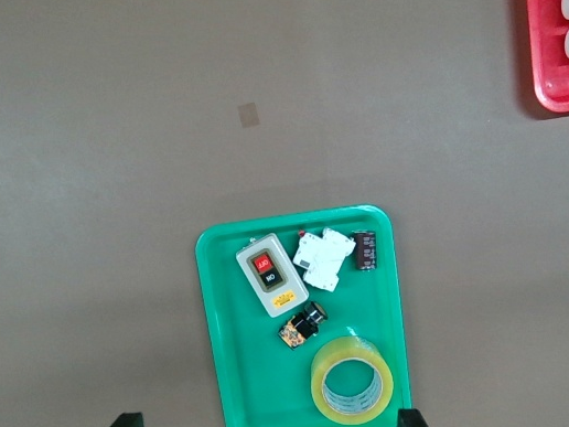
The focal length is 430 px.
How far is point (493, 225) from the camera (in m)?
0.60
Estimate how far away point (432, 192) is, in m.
0.59
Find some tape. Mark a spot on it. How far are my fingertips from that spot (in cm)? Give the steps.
Where the fingertips would meet: pixel (273, 419), depth ≈ 16.4 cm
Tape: pixel (354, 409), depth ≈ 58.9 cm
Ahead = object depth − fingertip depth = 58.9 − 16.4 = 42.5 cm
Right of the fingertips ≈ 8.5 cm
Down from the fingertips ≈ 14.8 cm
Total distance = √(ahead² + right² + down²) = √(42.5² + 8.5² + 14.8²) = 45.8 cm
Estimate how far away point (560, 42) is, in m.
0.56
